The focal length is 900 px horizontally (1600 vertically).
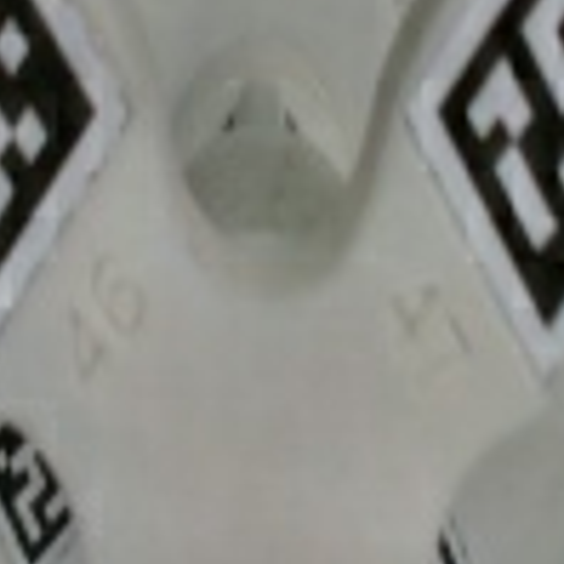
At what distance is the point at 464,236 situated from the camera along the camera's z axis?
0.314 feet

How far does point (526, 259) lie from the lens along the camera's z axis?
9.6cm

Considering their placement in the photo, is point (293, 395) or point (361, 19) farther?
point (361, 19)

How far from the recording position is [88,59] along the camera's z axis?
0.307ft

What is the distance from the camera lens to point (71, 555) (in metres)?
0.217

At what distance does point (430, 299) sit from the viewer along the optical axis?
0.318 ft

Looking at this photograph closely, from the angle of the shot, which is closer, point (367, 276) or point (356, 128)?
point (367, 276)

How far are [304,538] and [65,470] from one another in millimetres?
27

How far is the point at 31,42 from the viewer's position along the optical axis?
93 millimetres

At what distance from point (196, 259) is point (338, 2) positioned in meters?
0.107

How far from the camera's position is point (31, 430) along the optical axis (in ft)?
0.329

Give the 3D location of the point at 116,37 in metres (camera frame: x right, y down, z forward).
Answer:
(-0.017, -0.014, 0.093)

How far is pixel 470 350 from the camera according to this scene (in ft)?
0.322

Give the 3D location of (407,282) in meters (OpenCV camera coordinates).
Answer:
(0.013, 0.000, 0.097)

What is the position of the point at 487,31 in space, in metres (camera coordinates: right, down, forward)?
(0.021, -0.015, 0.092)

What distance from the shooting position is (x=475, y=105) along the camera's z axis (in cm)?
9.3

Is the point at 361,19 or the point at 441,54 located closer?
the point at 441,54

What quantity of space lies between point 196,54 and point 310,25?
0.025 m

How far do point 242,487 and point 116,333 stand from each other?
1.7 cm
